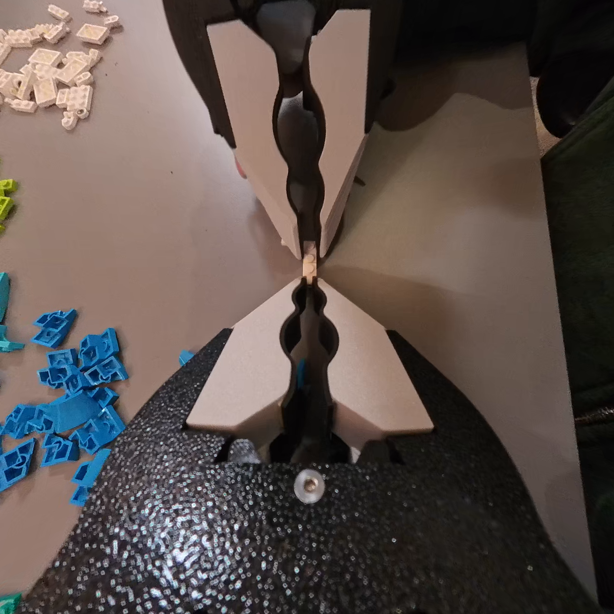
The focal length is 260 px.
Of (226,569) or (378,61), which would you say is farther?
(378,61)

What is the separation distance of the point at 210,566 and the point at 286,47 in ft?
0.61

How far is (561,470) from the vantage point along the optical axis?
122mm

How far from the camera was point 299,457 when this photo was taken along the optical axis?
0.426ft

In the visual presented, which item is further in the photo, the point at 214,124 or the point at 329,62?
the point at 214,124

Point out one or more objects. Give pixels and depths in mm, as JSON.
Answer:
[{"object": "beige table", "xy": [149, 232], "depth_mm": 172}]

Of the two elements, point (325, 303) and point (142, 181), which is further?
point (142, 181)

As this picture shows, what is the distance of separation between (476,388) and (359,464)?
110 mm

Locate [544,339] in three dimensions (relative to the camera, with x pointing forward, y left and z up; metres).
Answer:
(0.139, -0.128, -0.017)

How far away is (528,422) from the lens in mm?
128

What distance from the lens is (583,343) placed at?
0.14m

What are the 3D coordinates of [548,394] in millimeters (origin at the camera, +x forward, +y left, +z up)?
(131, -123, -45)

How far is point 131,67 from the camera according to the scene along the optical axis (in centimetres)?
21.8

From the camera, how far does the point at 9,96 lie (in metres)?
0.21

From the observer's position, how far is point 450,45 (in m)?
0.20

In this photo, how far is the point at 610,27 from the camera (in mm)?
167

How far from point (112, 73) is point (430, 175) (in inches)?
10.73

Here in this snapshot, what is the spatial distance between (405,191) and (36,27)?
360mm
